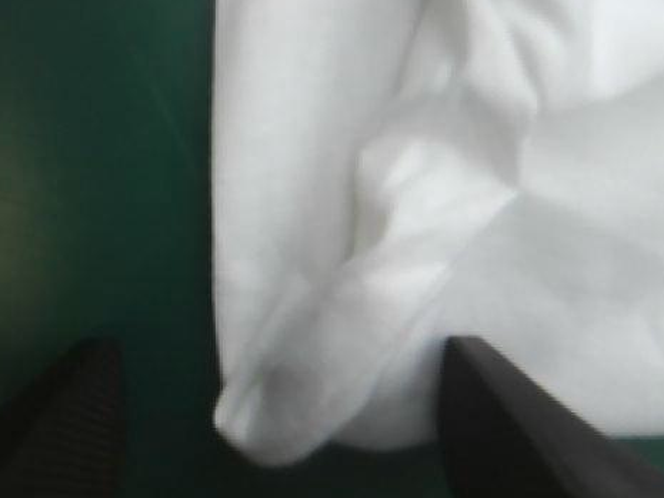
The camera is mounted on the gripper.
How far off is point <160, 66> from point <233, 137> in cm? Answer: About 1.6 cm, straight-line.
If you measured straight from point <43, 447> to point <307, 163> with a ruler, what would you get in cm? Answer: 5.6 cm or so.
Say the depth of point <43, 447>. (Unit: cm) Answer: Estimated at 8.4 cm.
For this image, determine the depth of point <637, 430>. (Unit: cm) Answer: Looks like 12.4 cm.
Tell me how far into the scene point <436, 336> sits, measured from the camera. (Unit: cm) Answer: Roughly 11.8 cm.
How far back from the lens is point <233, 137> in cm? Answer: Roughly 10.9 cm.
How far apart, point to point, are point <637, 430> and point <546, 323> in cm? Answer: My estimate is 2.4 cm.
